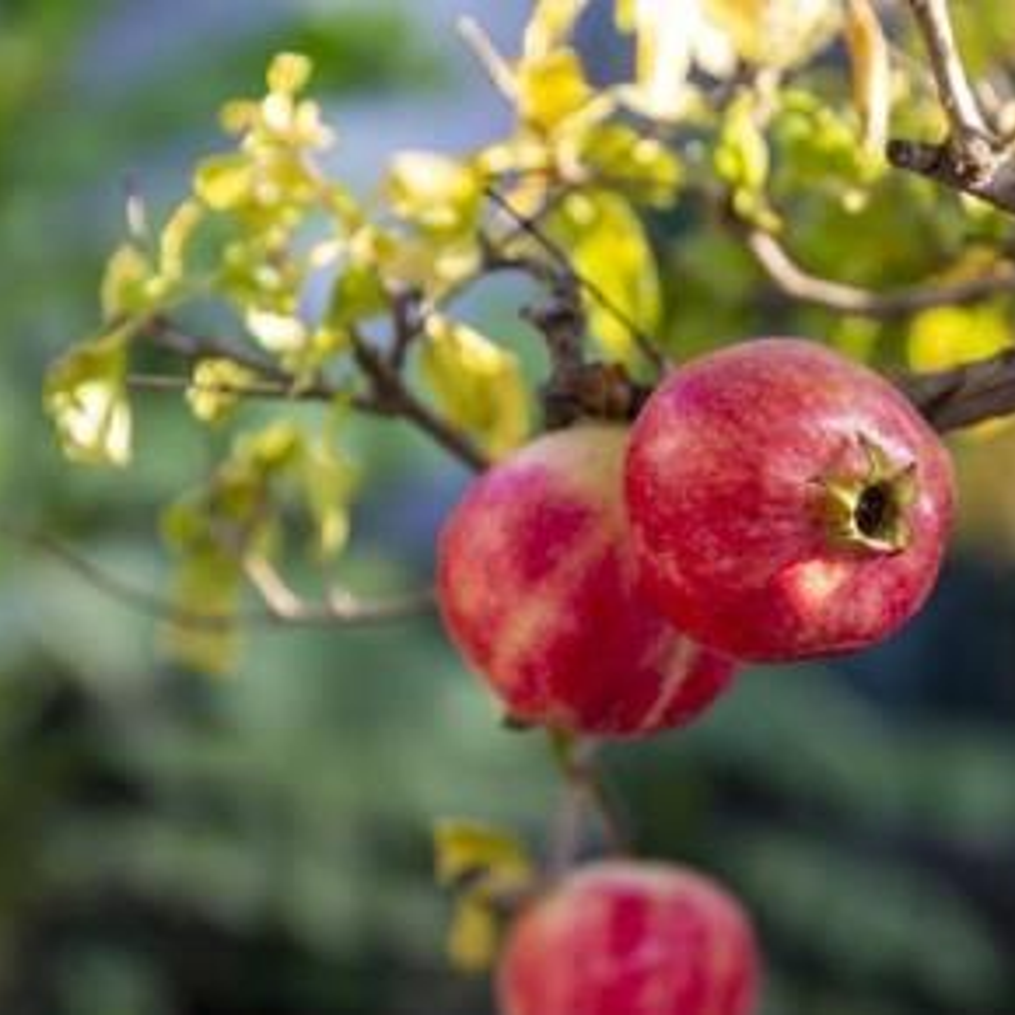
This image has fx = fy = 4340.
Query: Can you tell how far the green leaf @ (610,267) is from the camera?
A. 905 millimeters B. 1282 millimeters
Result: B. 1282 millimeters
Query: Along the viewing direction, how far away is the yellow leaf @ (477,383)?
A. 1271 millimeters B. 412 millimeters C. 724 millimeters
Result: A. 1271 millimeters
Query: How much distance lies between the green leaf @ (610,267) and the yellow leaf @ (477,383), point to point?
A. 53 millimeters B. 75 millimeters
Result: A. 53 millimeters
